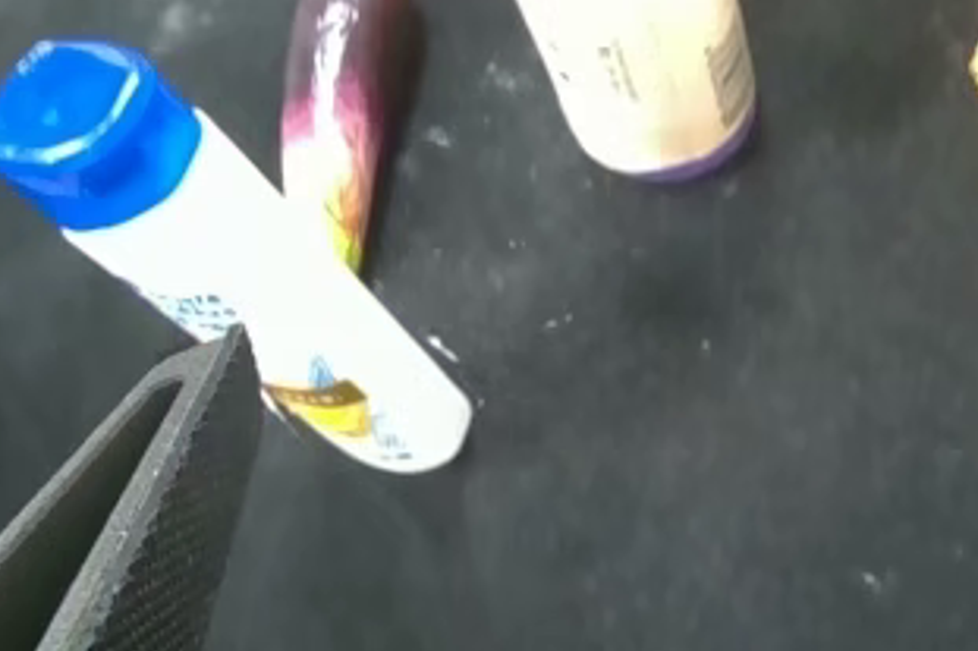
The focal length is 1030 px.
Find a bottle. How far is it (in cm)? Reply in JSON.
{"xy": [102, 146], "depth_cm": 20.0}
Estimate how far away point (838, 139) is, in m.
0.336
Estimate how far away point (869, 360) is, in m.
0.302
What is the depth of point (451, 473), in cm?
33.4
